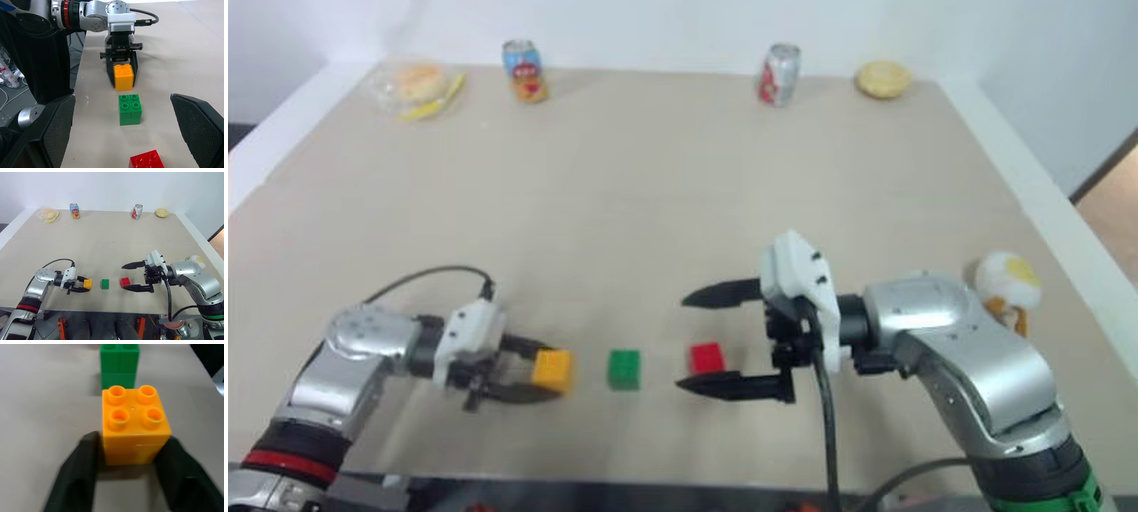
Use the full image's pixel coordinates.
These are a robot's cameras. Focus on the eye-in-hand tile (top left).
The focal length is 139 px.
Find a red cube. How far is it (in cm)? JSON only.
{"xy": [145, 162], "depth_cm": 13.8}
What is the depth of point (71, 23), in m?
0.30
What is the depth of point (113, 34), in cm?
24.7
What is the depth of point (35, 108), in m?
0.37
